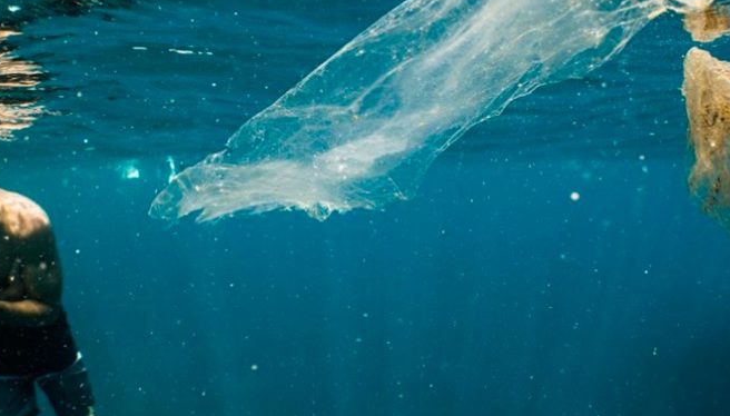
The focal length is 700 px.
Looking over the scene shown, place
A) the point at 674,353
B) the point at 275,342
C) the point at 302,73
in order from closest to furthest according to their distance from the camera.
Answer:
1. the point at 302,73
2. the point at 674,353
3. the point at 275,342

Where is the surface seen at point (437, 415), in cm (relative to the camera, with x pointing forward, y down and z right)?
(2320, 683, 237)

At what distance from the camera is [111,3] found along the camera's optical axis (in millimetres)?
9363

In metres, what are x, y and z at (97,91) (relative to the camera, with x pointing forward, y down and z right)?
(15.04, -2.58, -5.94)

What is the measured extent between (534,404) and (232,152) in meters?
23.1

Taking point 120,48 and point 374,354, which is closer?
point 120,48

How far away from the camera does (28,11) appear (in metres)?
9.20

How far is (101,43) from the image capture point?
36.9ft

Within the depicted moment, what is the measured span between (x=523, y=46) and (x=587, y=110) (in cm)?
1727

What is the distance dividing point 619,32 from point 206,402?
23635mm

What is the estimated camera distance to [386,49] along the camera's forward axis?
14.1 feet

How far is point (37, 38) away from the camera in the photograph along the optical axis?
1029 centimetres

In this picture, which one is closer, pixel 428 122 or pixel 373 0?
pixel 428 122

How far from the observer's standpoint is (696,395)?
25070mm

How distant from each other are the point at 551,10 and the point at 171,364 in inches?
1453

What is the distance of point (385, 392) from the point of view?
27834 mm

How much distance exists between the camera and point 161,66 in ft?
43.8

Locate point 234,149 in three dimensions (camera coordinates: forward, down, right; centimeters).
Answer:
(469, -40, -89)

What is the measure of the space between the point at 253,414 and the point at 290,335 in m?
52.1

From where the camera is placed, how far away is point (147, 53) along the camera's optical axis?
12.3 metres

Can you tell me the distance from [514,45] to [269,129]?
5.39ft

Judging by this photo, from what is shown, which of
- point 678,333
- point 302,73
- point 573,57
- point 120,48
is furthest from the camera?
point 678,333

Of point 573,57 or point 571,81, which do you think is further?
point 571,81
